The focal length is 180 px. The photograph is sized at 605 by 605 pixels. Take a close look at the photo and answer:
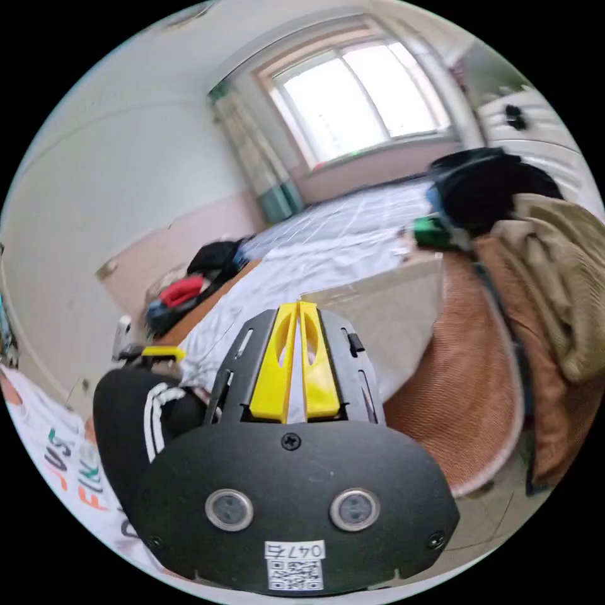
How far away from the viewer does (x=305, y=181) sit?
190.2 centimetres

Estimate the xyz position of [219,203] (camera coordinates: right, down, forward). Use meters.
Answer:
(-0.947, -1.150, 1.648)

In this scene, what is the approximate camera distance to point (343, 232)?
30.64 inches

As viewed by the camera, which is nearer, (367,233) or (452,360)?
(452,360)

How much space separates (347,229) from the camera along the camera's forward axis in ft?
2.61

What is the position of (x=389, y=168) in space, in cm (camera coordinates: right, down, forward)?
(90.2, -148.1, 142.4)

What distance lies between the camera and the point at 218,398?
6.1cm

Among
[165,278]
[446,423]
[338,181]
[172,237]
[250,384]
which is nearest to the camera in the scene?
[250,384]

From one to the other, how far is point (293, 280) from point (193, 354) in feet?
1.23

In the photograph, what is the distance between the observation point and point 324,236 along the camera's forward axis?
82.0cm

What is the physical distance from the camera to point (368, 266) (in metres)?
0.46

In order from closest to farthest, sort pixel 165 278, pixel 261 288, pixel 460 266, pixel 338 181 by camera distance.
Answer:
pixel 460 266 → pixel 261 288 → pixel 165 278 → pixel 338 181

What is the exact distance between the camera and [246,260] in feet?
3.16

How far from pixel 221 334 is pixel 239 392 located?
0.45 m

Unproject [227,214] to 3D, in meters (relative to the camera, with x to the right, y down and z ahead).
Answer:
(-0.876, -1.048, 1.737)

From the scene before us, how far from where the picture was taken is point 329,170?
1701mm

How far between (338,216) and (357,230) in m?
0.44

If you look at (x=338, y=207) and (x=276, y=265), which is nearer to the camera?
(x=276, y=265)

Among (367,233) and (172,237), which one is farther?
(172,237)

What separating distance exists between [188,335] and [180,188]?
1.67 m

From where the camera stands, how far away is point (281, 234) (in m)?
1.32

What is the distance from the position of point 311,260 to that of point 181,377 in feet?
1.83

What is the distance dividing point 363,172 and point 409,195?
97.8cm
